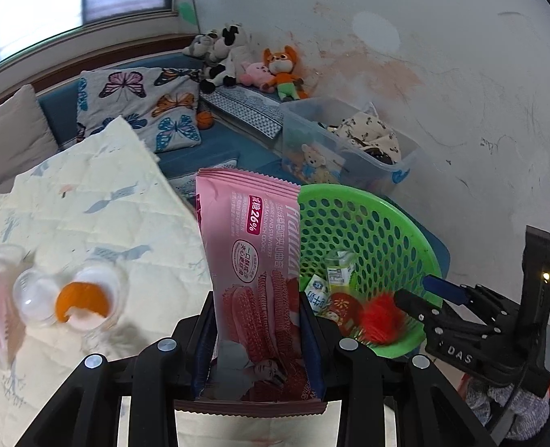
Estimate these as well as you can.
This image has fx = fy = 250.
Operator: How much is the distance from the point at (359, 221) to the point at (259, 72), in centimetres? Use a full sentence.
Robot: distance from the point at (359, 221) to the point at (259, 72) is roughly 89.9 cm
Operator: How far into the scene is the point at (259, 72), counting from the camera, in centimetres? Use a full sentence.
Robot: The point at (259, 72) sits 97.3 cm from the camera.
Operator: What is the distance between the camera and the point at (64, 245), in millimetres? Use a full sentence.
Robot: Relative to the camera, the point at (64, 245) sits at a depth of 242 mm.
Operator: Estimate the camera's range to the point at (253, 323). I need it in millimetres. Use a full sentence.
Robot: The point at (253, 323) sits 94 mm from the camera.
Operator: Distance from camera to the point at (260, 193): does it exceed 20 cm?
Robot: no
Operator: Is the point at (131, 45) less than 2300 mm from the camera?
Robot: yes
